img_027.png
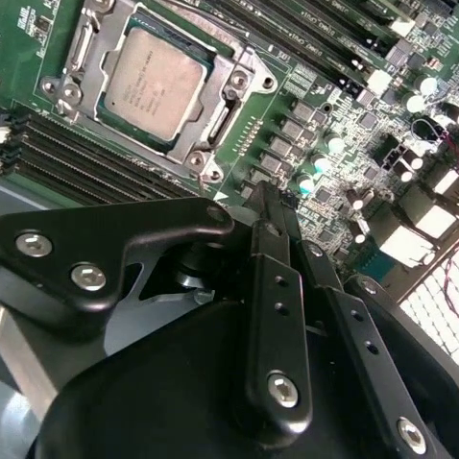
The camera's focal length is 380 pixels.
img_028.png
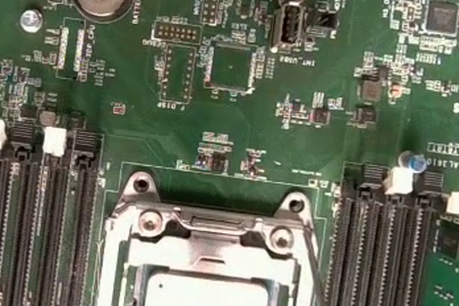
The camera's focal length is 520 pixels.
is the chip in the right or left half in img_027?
left
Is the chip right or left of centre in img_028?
right
